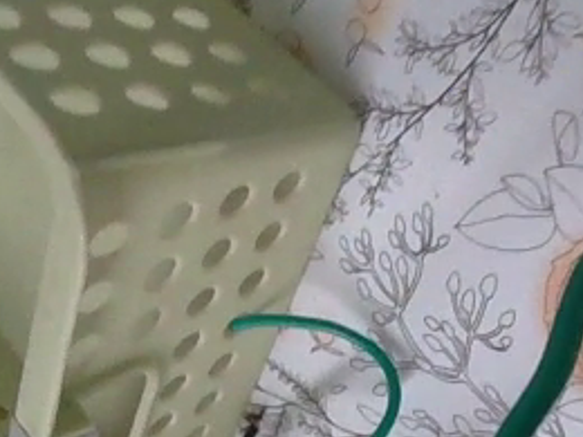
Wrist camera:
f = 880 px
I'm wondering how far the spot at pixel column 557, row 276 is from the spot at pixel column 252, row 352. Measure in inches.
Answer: Around 4 inches.
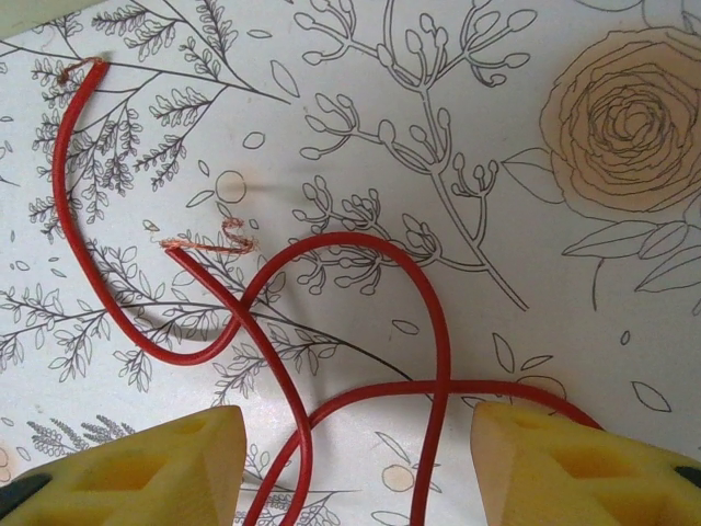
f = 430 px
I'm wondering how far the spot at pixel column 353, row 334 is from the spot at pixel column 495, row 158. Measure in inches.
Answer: Around 2 inches.
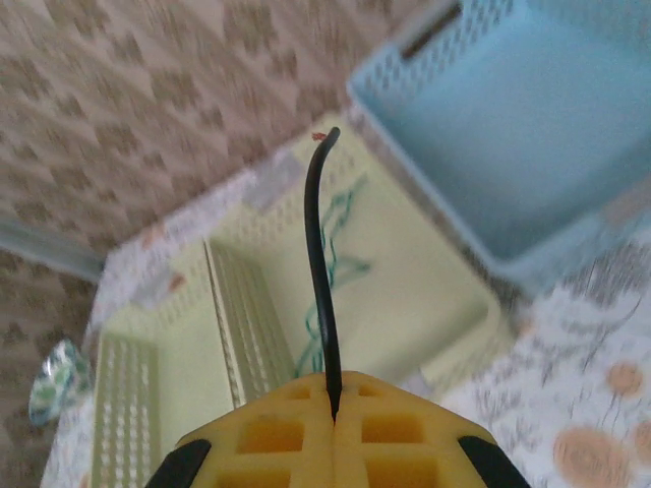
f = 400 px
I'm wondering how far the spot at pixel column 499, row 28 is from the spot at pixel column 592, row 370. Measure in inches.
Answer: Around 14 inches.
